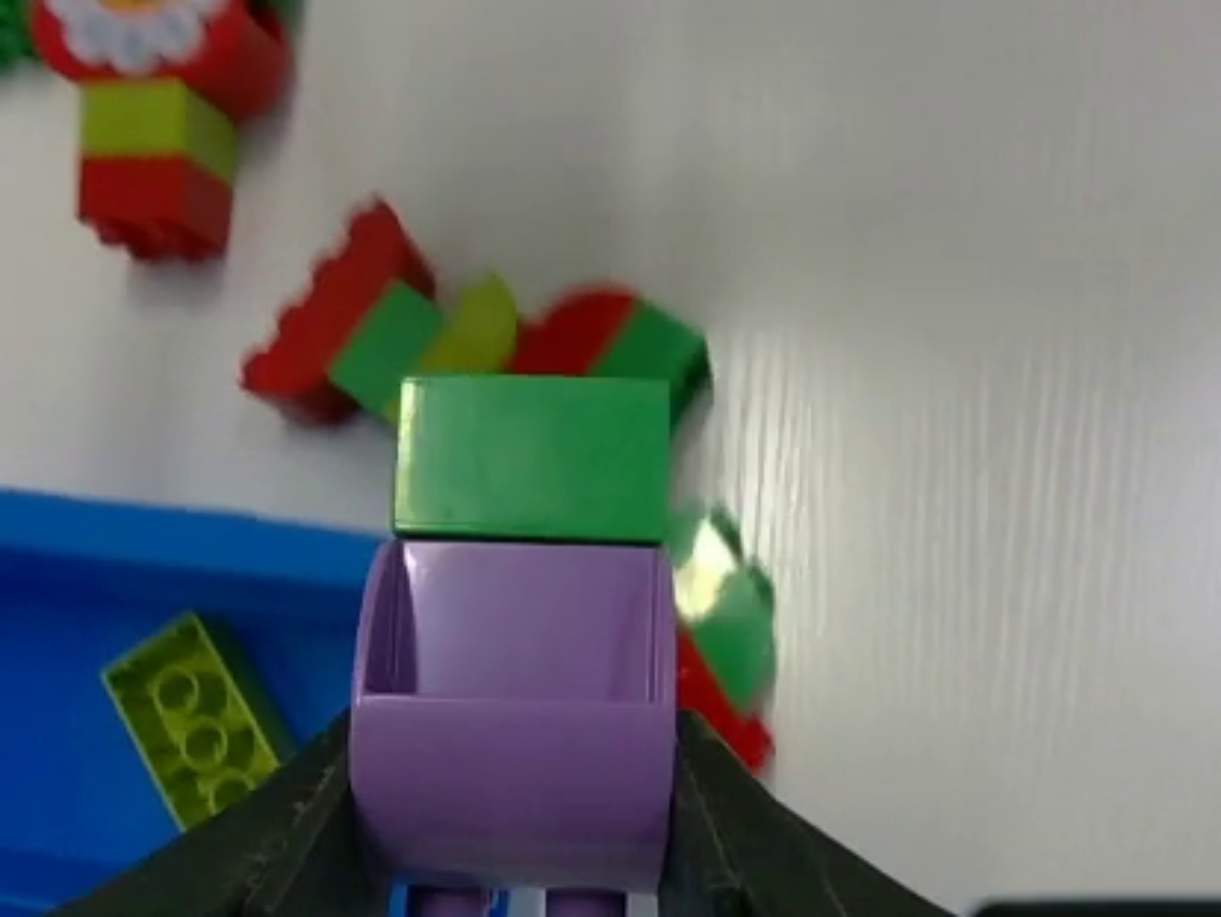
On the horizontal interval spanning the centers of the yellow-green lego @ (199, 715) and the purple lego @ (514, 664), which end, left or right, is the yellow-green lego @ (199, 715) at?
left
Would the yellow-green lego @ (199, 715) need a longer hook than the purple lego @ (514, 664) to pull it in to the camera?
yes
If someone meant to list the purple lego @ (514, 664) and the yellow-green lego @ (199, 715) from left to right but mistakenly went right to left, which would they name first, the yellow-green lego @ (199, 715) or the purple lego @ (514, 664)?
the purple lego
